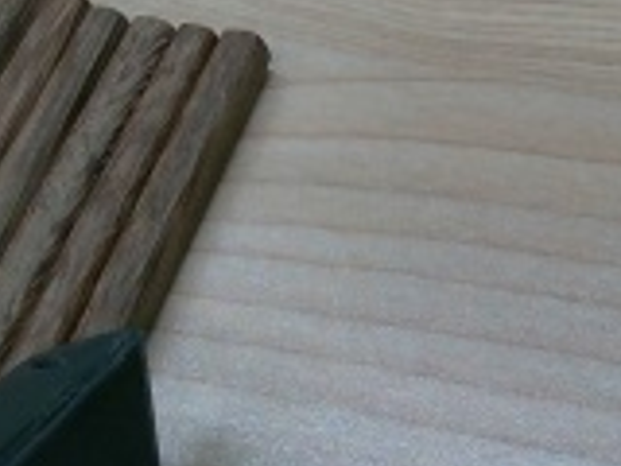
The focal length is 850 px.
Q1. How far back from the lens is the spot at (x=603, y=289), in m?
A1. Somewhere near 0.106 m.

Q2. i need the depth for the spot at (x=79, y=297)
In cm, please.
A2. The camera is 11.1 cm from the spot at (x=79, y=297).

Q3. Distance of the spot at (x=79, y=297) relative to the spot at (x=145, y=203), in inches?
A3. Just about 0.6 in.

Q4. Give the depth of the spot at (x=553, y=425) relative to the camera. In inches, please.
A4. I'd say 3.9 in.

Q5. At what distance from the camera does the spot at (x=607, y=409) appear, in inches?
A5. The depth is 3.8 in.

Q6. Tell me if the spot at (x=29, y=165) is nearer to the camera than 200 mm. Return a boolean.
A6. true

